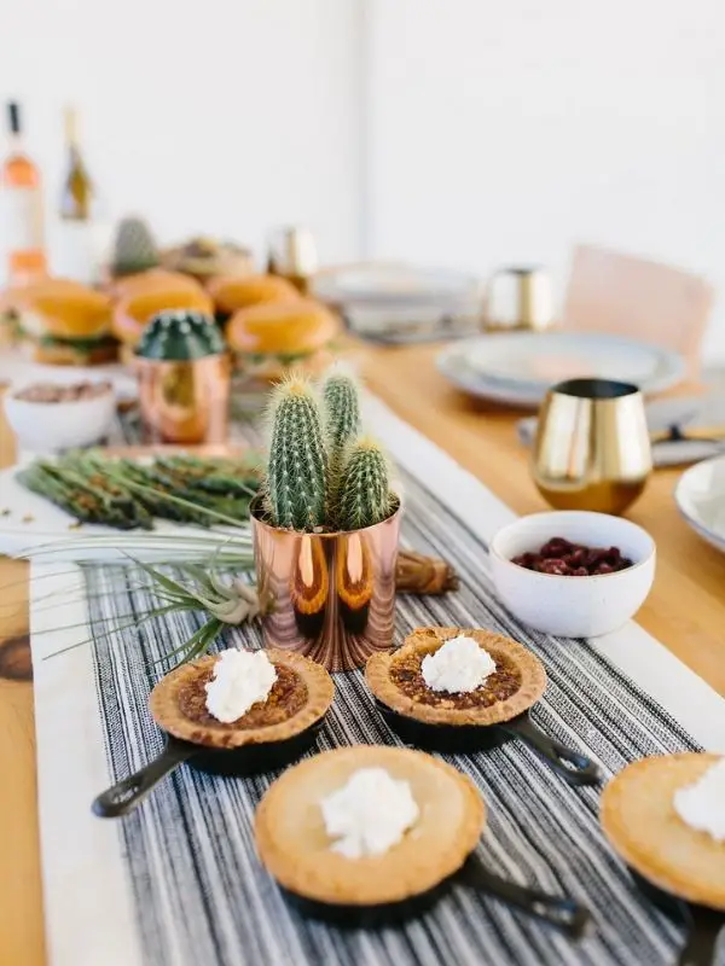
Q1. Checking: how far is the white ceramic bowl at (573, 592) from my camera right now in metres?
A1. 1.12

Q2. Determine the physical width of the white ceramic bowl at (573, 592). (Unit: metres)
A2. 0.12

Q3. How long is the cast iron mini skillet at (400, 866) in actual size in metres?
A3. 0.20

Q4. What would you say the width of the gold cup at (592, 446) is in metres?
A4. 0.10

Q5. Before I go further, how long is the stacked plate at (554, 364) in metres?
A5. 0.27

